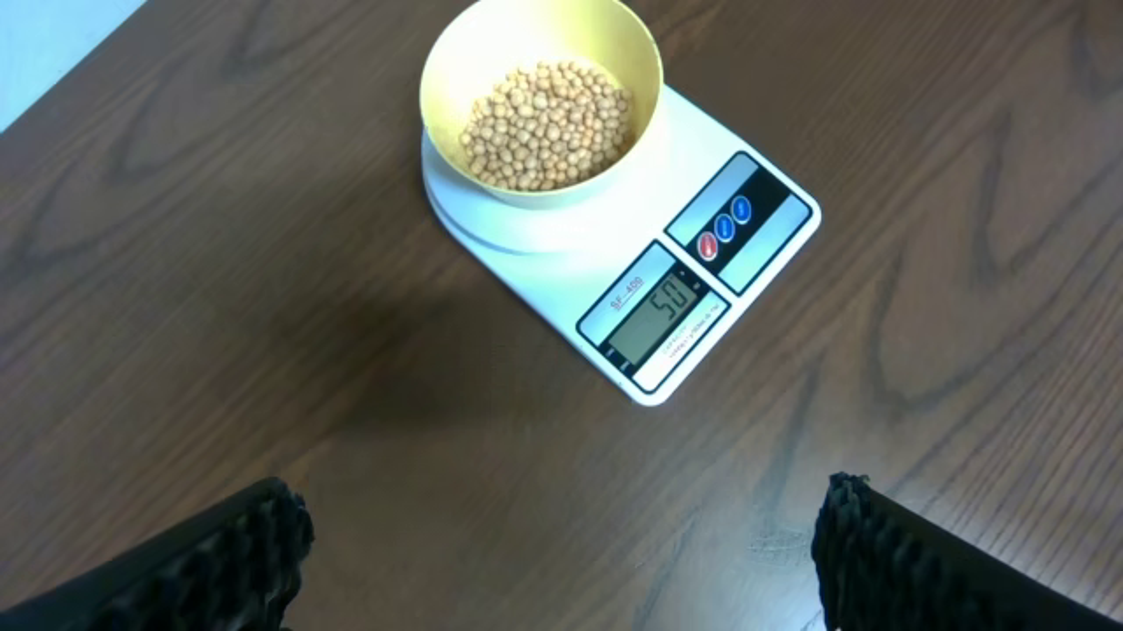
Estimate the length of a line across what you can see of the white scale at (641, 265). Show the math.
Actual span: about 15.1 cm
Edges: (520, 296), (690, 104)
Span in pixels = sqrt((690 - 520)^2 + (296 - 104)^2) = 256 px
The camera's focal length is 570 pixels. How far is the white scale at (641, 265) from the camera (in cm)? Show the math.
Depth = focal length * actual span / span in pixels = 570 * 15.1 / 256 = 33.6 cm
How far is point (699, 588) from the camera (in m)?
0.288
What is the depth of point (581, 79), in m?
0.319
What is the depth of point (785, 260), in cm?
31.4
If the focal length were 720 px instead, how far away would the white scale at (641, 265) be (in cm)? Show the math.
Depth = focal length * actual span / span in pixels = 720 * 15.1 / 256 = 42.5 cm
